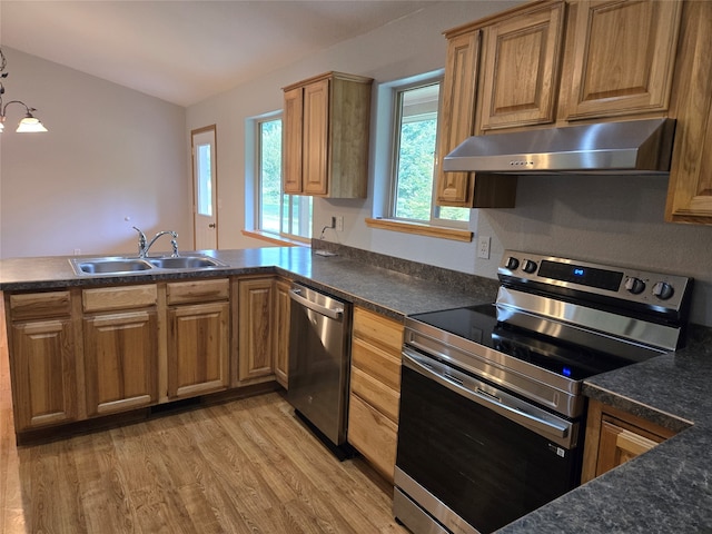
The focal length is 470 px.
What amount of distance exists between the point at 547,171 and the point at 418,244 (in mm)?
1127

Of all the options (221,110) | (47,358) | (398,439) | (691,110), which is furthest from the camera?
(221,110)

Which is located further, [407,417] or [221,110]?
[221,110]

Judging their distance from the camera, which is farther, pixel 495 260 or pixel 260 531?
pixel 495 260

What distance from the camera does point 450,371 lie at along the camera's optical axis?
169cm

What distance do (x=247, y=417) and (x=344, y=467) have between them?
0.77 metres

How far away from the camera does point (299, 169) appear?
10.8 ft

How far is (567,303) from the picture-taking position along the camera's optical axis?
186cm

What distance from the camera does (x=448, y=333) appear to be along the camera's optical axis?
1.69m

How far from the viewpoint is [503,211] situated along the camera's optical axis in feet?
7.36

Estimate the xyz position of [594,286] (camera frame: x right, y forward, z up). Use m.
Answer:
(0.90, 1.79, -0.07)

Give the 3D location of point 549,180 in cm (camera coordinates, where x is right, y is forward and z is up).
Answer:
(83, 203, 37)

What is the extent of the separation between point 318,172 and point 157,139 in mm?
4289

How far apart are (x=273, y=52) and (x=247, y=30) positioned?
0.34 meters

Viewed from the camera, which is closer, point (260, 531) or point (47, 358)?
point (260, 531)

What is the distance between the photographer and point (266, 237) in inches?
181

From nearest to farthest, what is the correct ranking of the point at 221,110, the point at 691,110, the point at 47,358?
1. the point at 691,110
2. the point at 47,358
3. the point at 221,110

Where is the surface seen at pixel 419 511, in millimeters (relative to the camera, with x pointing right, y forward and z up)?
(250, 1852, -956)

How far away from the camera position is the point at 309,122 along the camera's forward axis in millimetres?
3117

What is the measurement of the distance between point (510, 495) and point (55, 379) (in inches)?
88.1

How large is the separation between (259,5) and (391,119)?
1104mm

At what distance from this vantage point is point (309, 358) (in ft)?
8.47

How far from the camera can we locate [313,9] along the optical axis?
2908mm
